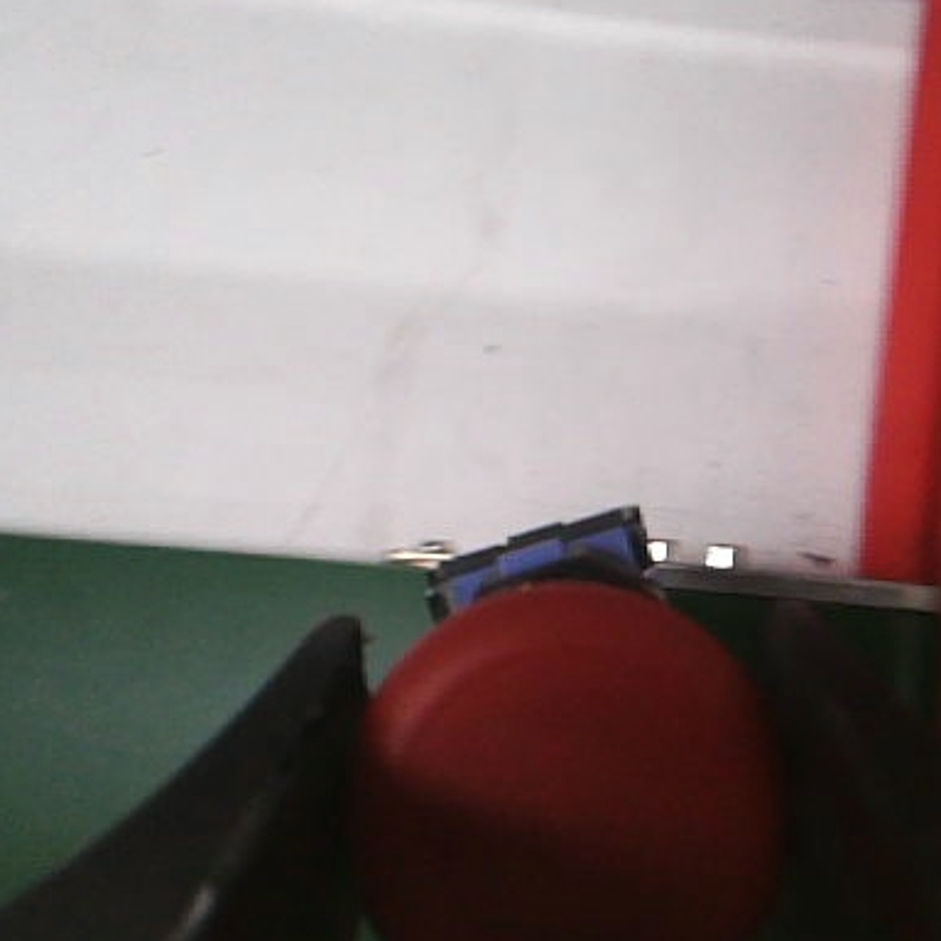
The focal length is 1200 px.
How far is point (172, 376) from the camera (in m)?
0.318
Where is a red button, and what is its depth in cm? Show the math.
Position in the image: (569, 819)
Opposite edges: (356, 786), (780, 786)
Span in pixels = 780 - 356 = 424 px
Actual span: about 3.2 cm
Distance = focal length * actual span / span in pixels = 1200 * 3.2 / 424 = 9.1 cm
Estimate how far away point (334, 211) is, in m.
0.326
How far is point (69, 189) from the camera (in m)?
0.330
